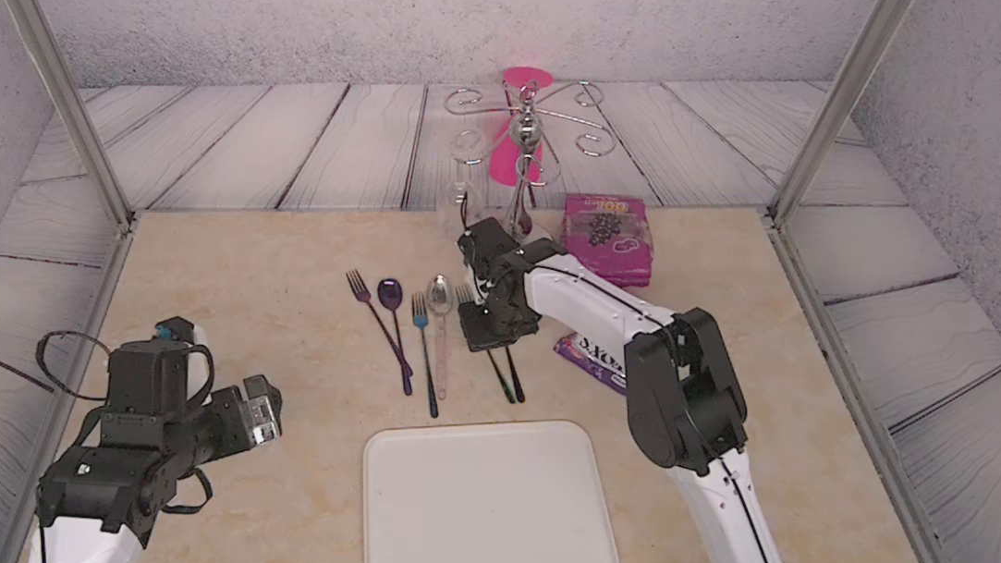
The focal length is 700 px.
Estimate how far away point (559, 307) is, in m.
0.745
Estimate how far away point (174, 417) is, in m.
0.594
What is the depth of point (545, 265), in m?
0.770
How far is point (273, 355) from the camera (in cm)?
105.7
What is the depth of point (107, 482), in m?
0.512
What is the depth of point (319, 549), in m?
0.863
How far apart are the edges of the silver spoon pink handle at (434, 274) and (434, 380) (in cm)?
17.0
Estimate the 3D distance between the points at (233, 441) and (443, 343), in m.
0.436
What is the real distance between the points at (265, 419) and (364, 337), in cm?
38.5
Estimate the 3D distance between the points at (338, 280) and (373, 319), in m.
0.097
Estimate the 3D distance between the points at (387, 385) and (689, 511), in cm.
46.4
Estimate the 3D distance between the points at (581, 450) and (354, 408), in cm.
31.8
